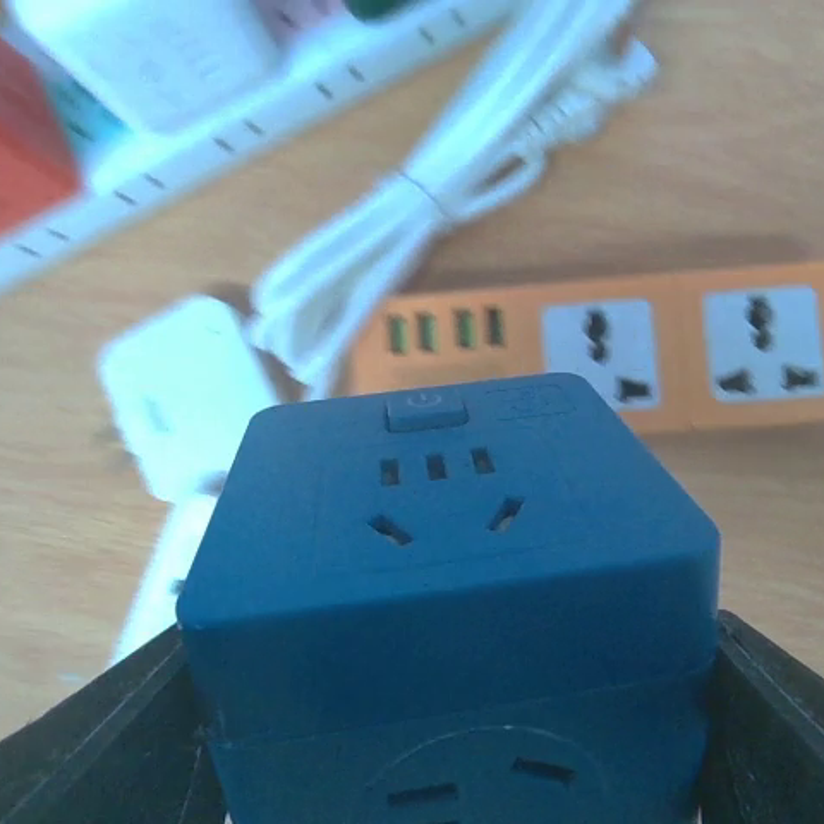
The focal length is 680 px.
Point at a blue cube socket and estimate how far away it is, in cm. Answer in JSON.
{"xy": [447, 605], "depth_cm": 6.7}
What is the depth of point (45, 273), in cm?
26.6
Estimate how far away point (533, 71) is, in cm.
20.9
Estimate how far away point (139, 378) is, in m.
0.240
